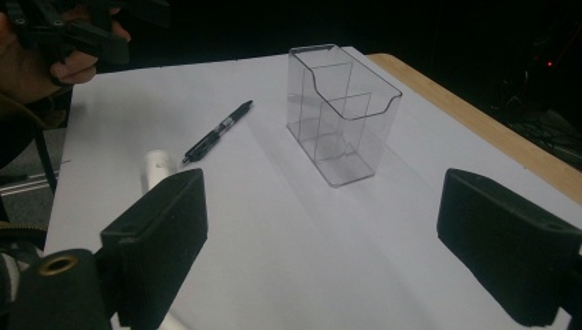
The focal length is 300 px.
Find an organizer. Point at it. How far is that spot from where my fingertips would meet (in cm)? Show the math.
Where the fingertips would meet: at (314, 182), depth ≈ 11.2 cm
Organizer: at (342, 99), depth ≈ 30.3 cm
Forward = object depth - fingertip depth = 30.3 - 11.2 = 19.1 cm
Right of the fingertips ≈ 4.3 cm
Down from the fingertips ≈ -7.2 cm
Total distance = sqrt(forward^2 + right^2 + down^2) = sqrt(19.1^2 + 4.3^2 + (-7.2)^2) = 20.9 cm
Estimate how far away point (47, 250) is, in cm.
24.3
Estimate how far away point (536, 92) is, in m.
1.771
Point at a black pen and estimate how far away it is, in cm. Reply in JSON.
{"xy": [199, 150], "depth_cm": 33.9}
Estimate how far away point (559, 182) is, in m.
0.378
